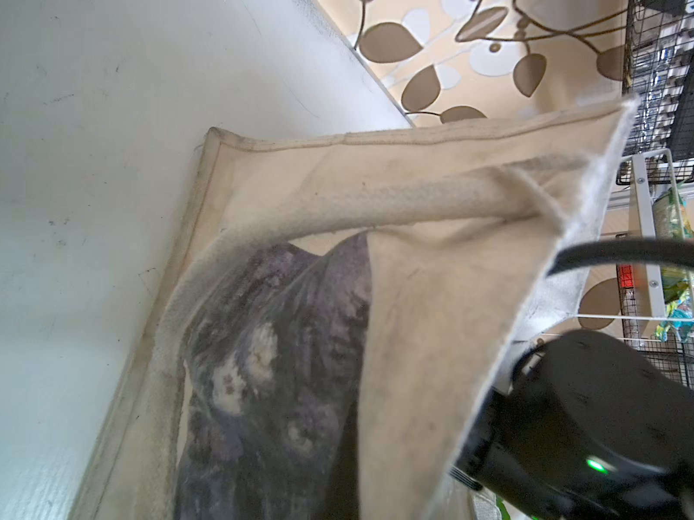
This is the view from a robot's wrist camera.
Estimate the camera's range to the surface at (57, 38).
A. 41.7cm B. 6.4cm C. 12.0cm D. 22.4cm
D
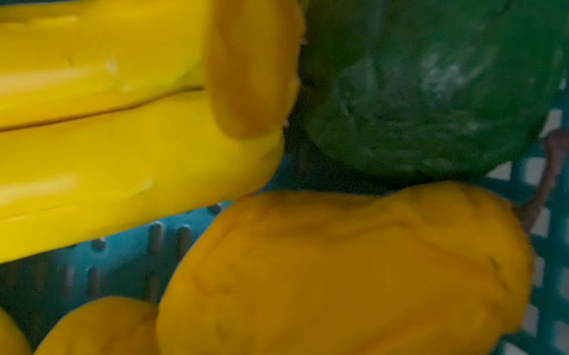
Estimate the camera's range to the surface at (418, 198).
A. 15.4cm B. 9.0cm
B
